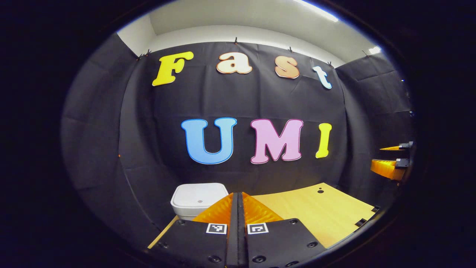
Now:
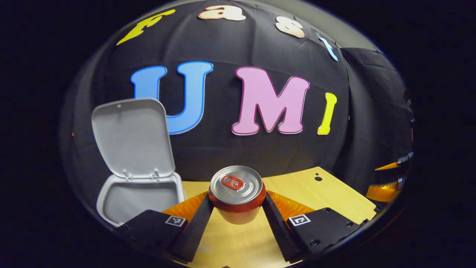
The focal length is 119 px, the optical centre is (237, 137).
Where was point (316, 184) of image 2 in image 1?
[318, 195]
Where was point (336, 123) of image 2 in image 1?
[334, 144]
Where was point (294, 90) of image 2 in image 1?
[291, 130]
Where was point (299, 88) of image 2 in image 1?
[295, 128]
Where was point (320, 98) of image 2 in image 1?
[315, 130]
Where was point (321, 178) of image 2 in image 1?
[323, 191]
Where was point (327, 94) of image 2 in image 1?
[321, 125]
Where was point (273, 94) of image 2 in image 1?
[276, 136]
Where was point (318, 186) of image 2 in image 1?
[320, 197]
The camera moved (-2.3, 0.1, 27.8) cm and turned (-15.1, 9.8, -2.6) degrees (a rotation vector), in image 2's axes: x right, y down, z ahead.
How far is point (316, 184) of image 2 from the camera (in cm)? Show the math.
Match in image 1: (318, 195)
Lens distortion: too large to triangulate
Depth ≈ 56.8 cm
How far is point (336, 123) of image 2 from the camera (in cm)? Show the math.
Match in image 1: (334, 144)
Lens distortion: too large to triangulate
Depth ≈ 60.2 cm
